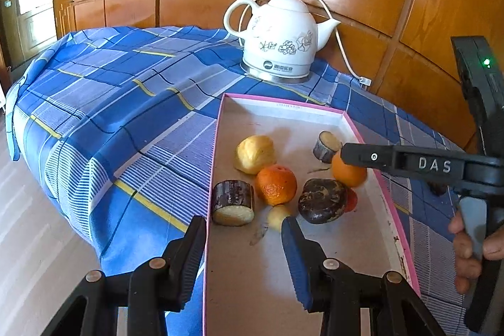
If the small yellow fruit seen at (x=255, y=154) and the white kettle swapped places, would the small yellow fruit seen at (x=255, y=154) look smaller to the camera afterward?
yes
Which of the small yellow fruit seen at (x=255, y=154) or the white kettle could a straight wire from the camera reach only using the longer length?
the white kettle
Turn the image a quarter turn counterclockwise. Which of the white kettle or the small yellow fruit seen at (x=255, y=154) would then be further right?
the small yellow fruit
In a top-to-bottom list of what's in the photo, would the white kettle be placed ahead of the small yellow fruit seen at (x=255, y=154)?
yes
